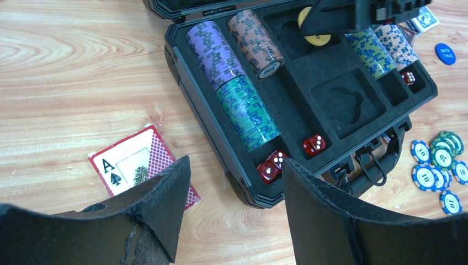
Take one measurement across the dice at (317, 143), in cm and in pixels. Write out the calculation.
True span ≈ 2.4 cm
Opposite edges: (305, 150), (324, 139)
Span in the image = √((324 - 305)² + (150 - 139)²) = 22 px
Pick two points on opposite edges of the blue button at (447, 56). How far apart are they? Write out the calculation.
True span ≈ 4.7 cm
Opposite edges: (436, 45), (454, 62)
Span in the image = √((454 - 436)² + (62 - 45)²) = 25 px
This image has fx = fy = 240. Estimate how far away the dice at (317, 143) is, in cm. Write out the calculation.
Depth = focal length × true span / span in the image = 240 × 2.4 / 22 = 26.2 cm
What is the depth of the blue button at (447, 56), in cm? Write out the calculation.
Depth = focal length × true span / span in the image = 240 × 4.7 / 25 = 45.1 cm
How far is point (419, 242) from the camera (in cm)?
4.4
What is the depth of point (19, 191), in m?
0.21
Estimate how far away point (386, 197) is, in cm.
32.1
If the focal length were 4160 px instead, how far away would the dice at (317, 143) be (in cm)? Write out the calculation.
Depth = focal length × true span / span in the image = 4160 × 2.4 / 22 = 453.8 cm
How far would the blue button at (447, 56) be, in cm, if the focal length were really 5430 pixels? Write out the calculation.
Depth = focal length × true span / span in the image = 5430 × 4.7 / 25 = 1020.8 cm
